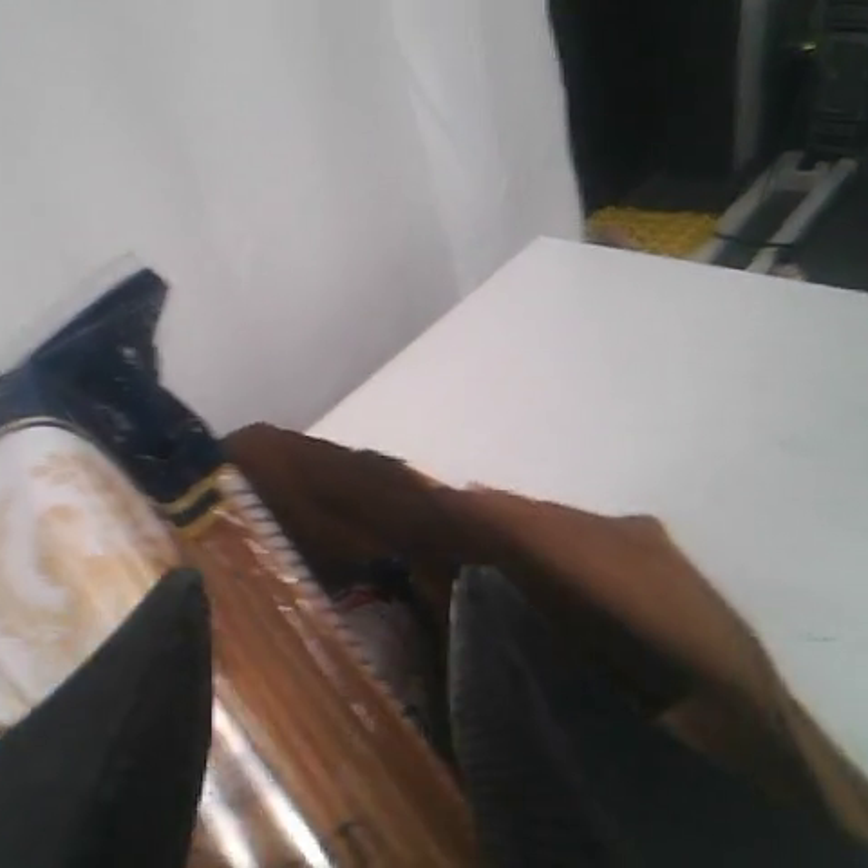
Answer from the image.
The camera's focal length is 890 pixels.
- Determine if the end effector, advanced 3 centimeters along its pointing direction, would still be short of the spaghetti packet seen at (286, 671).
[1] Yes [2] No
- 1
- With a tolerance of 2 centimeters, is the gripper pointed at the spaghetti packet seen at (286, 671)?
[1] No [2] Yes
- 1
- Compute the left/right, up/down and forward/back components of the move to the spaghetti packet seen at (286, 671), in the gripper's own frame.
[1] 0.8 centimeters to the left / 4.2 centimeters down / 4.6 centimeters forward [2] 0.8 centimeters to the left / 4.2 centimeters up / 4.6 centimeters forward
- 1
